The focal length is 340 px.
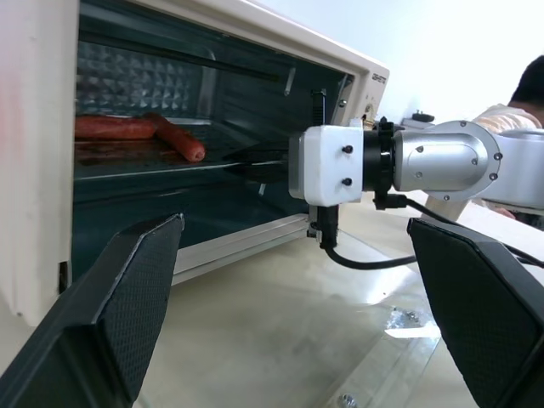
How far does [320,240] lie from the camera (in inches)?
11.49

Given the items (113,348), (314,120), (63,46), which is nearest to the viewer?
(113,348)

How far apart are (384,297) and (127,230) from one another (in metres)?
0.301

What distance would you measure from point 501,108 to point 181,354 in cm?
121.1

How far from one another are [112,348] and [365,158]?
0.672 feet

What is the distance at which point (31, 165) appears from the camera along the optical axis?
135 millimetres

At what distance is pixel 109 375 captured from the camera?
62 mm

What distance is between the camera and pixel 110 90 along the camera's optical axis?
1.218 ft

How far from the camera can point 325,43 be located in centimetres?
23.8

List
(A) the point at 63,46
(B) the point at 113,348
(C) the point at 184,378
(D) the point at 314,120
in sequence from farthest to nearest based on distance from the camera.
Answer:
1. (D) the point at 314,120
2. (C) the point at 184,378
3. (A) the point at 63,46
4. (B) the point at 113,348

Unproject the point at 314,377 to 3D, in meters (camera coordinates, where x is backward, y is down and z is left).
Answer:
(-0.222, 0.116, -0.028)

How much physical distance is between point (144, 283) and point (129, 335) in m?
0.011

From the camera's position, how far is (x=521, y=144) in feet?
0.734

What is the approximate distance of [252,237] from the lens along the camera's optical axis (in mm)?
301

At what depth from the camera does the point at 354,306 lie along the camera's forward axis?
0.304m

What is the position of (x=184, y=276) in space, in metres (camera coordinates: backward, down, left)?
(-0.247, 0.053, 0.064)

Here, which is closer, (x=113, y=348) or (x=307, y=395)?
(x=113, y=348)

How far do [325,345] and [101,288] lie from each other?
223mm

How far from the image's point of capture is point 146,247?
0.075 metres

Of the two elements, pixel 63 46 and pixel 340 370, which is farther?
pixel 340 370

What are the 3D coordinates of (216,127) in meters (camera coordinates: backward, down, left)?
(-0.474, -0.111, 0.079)

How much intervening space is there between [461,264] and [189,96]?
429mm

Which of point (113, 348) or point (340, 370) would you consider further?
point (340, 370)
